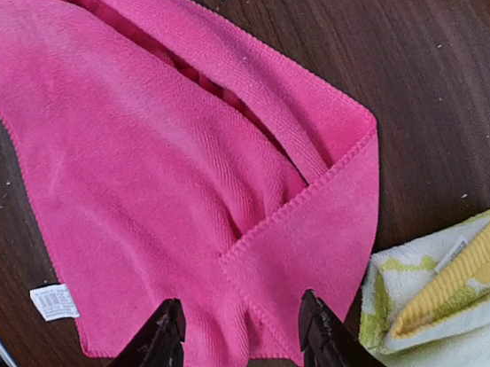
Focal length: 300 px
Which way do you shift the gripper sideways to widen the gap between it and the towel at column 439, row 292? left
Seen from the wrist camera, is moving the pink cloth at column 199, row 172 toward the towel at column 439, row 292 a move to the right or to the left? right
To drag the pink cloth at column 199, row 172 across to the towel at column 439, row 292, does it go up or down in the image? down
